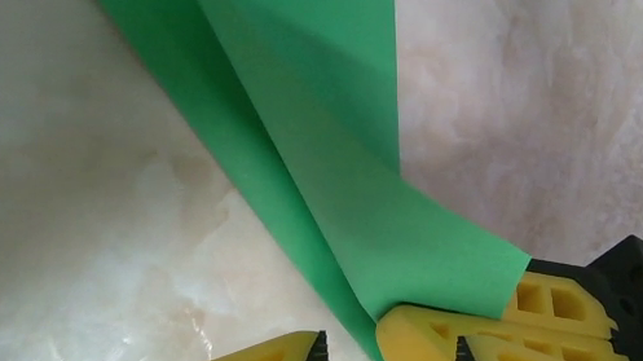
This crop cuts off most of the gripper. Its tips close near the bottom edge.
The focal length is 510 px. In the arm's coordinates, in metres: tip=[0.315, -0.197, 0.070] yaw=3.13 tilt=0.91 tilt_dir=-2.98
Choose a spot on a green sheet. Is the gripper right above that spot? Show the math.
Green sheet: pixel (317, 13)
Spot straight below the gripper: (216, 266)
Gap right in the image ≈ 0.033 m
Gap up in the image ≈ 0.059 m
Image right, in the arm's axes = (cos(yaw), sin(yaw)) = (cos(3.13), sin(3.13)) = (-1.000, 0.012)
Image up, in the arm's axes = (-sin(yaw), cos(yaw)) = (-0.012, -1.000)
Move = gap right × image right + gap up × image up = 0.033 × (-1.000, 0.012) + 0.059 × (-0.012, -1.000) = (-0.034, -0.059) m
New position = tip + move = (0.315, -0.197) + (-0.034, -0.059) = (0.281, -0.256) m
Length of the move = √((-0.034)² + (-0.059)²) = 0.068 m
Lined up (within 0.02 m)? 0.068 ≥ 0.02, so no
